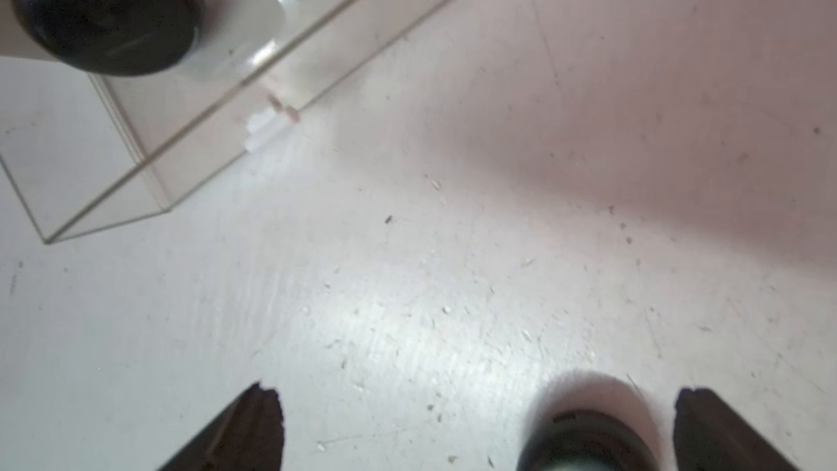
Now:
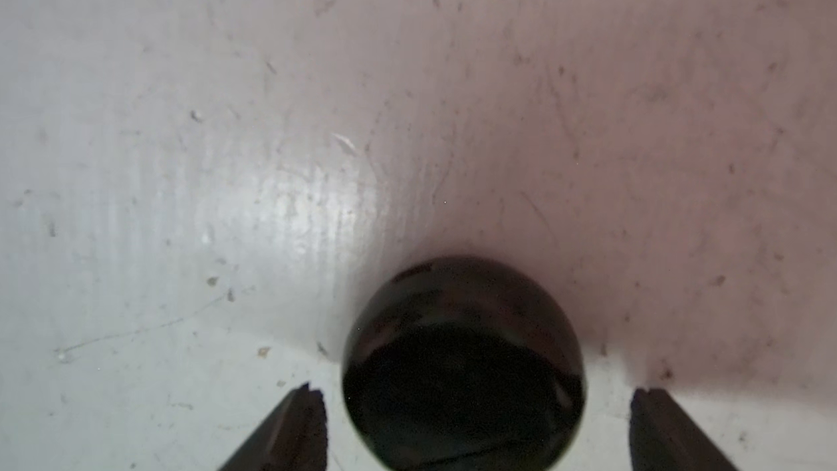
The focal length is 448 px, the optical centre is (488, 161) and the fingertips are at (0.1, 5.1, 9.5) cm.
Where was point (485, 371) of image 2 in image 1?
out of view
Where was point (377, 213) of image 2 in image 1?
[539, 377]
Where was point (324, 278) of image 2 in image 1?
[500, 414]
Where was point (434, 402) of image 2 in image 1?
out of view
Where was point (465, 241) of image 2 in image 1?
[591, 400]
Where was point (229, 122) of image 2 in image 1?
[463, 316]
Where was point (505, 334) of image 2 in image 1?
[619, 465]
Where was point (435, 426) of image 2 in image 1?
out of view
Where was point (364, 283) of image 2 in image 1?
[526, 420]
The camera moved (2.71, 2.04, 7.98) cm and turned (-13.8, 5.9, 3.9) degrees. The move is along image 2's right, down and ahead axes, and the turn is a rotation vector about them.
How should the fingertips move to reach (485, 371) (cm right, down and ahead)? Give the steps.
Match in image 1: out of view, so can't triangulate
Depth by eye ≈ 8.6 cm
Right of the camera ≈ 0.0 cm
Down from the camera ≈ 3.8 cm
From the fingertips = (right, down, depth) − fingertips = (0.0, 3.8, 8.6) − (0.1, 5.1, 9.5) = (-0.1, -1.3, -0.9) cm
Between the fingers? maybe
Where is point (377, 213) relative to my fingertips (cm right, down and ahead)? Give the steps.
Match in image 1: (539, 377)
Lens distortion: small
With the camera's turn undone = (539, 377) rotated by (13.8, -5.9, -3.9) degrees = (500, 253)
Parallax in x = 500 − 377 = 123 px
Pixels from centre = 500 − 488 = 12 px
Depth = (focal length × move right − pixels from centre × move ahead) ÷ parallax = (448 × 2.71 − 12 × 7.98) ÷ 123 = (1214.08 − 95.76) ÷ 123 = 1118.32 ÷ 123 = 9.1 cm
Right of the camera = (x − centre x) × depth ÷ focal length = (377 − 488) × 9.1 ÷ 448 = -2.3 cm
Down from the camera = (y − centre y) × depth ÷ focal length = (213 − 161) × 9.1 ÷ 448 = 1.1 cm
From the fingertips = (right, down, depth) − fingertips = (-2.3, 1.1, 9.1) − (0.1, 5.1, 9.5) = (-2.4, -4.0, -0.4) cm
Between the fingers? no
